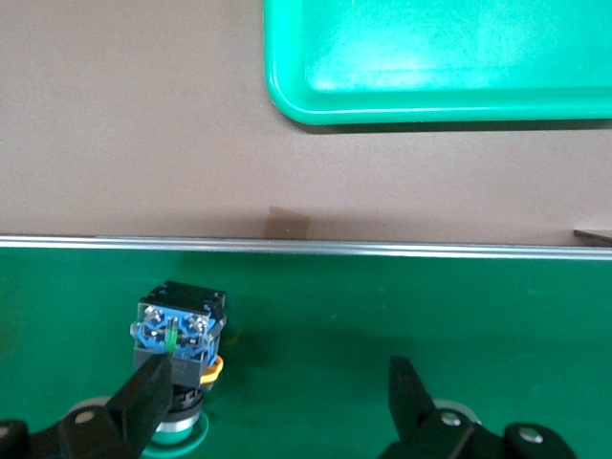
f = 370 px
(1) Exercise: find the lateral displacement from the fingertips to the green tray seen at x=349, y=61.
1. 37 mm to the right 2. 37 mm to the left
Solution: 1. 37 mm to the right
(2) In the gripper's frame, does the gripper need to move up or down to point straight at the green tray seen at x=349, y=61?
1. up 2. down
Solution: 1. up
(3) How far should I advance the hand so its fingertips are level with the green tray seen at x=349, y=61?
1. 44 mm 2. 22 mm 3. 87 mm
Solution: 3. 87 mm
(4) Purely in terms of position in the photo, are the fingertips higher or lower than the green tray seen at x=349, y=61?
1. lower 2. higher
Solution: 1. lower
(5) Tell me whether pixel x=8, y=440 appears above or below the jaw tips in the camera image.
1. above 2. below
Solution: 2. below
